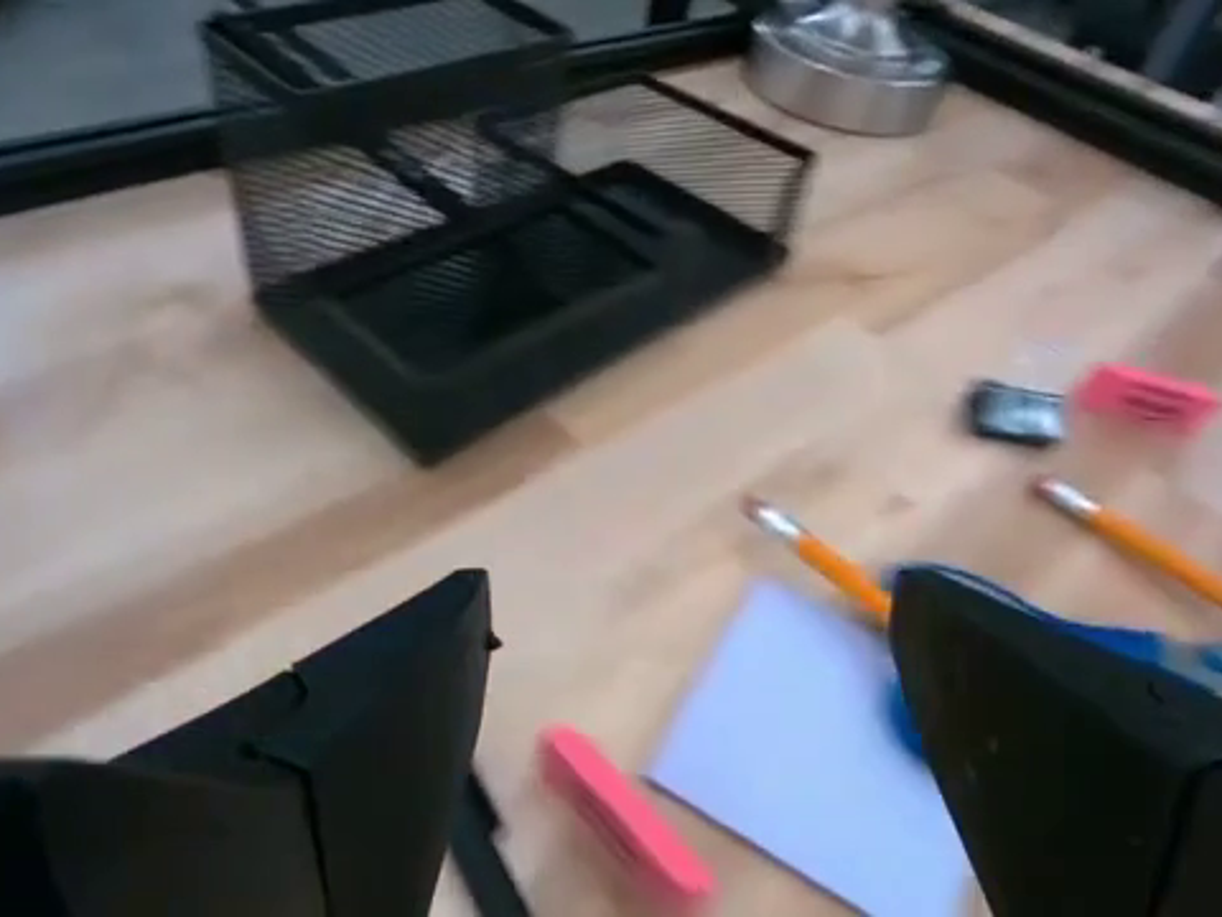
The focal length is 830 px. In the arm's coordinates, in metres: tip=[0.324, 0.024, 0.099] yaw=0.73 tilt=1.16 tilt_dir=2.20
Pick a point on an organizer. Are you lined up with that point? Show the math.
Organizer: pixel (495, 225)
Spot straight below the gripper: (566, 893)
Offset right in the image: about -0.042 m
Offset up in the image: about 0.215 m
Image right, in the arm's axes = (cos(yaw), sin(yaw)) = (cos(0.73), sin(0.73)) = (0.745, 0.667)
Image up, in the arm's axes = (-sin(yaw), cos(yaw)) = (-0.667, 0.745)
Move = offset right * image right + offset up * image up = -0.042 * (0.745, 0.667) + 0.215 * (-0.667, 0.745) = (-0.175, 0.132) m
Target = tip + move = (0.324, 0.024) + (-0.175, 0.132) = (0.149, 0.156) m
Length of the move = sqrt((-0.175)^2 + 0.132^2) = 0.219 m
Lined up (within 0.02 m)? 0.219 >= 0.02, so no
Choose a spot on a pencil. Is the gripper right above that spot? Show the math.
Pencil: pixel (1121, 533)
Spot straight below the gripper: (566, 893)
Offset right in the image: about 0.187 m
Offset up in the image: about 0.122 m
Image right, in the arm's axes = (cos(yaw), sin(yaw)) = (cos(0.73), sin(0.73)) = (0.745, 0.667)
Image up, in the arm's axes = (-sin(yaw), cos(yaw)) = (-0.667, 0.745)
Move = offset right * image right + offset up * image up = 0.187 * (0.745, 0.667) + 0.122 * (-0.667, 0.745) = (0.058, 0.216) m
Target = tip + move = (0.324, 0.024) + (0.058, 0.216) = (0.382, 0.240) m
Length of the move = sqrt(0.058^2 + 0.216^2) = 0.224 m
Lined up (within 0.02 m)? 0.224 >= 0.02, so no
